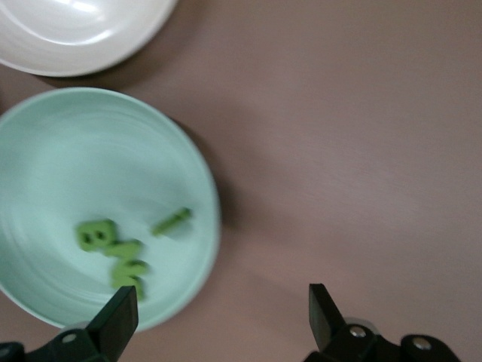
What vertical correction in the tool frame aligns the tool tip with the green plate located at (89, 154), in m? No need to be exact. Up: 0.07 m
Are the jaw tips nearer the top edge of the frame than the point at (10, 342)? Yes
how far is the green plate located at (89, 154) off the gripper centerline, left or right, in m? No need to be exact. Left: 0.12 m
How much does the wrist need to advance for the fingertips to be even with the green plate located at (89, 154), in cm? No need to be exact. Approx. 9 cm
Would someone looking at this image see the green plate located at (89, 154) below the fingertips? No
